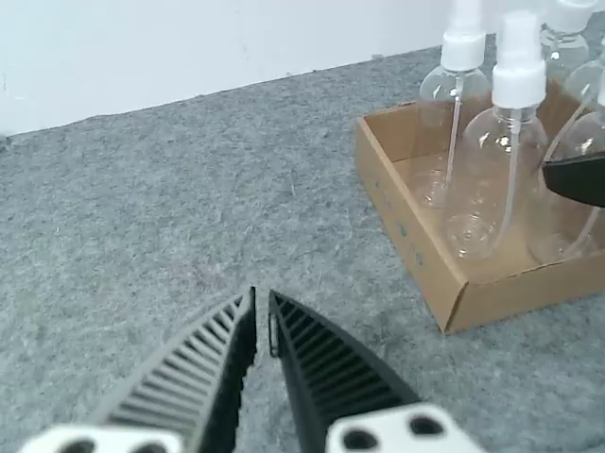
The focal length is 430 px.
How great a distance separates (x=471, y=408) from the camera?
0.233 meters

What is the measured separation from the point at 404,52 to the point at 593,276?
1.253 ft

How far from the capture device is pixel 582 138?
217mm

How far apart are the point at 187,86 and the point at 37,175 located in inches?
7.63

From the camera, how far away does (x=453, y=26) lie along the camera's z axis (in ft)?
0.831

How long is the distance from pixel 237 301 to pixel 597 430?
21.2 cm

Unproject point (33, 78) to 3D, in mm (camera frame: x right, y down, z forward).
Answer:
(-295, -166, 470)

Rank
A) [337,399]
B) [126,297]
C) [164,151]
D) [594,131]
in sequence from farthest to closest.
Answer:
1. [164,151]
2. [126,297]
3. [594,131]
4. [337,399]

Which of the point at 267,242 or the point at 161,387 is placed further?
the point at 267,242

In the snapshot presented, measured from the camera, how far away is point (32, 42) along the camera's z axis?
445mm

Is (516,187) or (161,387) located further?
(516,187)

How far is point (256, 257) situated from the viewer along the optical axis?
1.052ft

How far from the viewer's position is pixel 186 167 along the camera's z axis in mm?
402

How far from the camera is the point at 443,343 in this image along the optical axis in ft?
0.853

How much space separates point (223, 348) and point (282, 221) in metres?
0.242

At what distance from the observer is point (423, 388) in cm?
24.3

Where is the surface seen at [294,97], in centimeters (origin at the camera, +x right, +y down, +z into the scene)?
(-0.8, -14.4, 46.7)

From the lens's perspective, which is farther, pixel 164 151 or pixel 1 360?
pixel 164 151

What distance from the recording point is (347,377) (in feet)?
0.310

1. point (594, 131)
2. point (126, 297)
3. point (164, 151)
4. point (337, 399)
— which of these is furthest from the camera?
point (164, 151)

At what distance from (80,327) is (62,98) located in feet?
1.029

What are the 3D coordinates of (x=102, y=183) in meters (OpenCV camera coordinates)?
(-0.184, -0.042, 0.397)

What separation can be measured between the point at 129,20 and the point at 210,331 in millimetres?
452
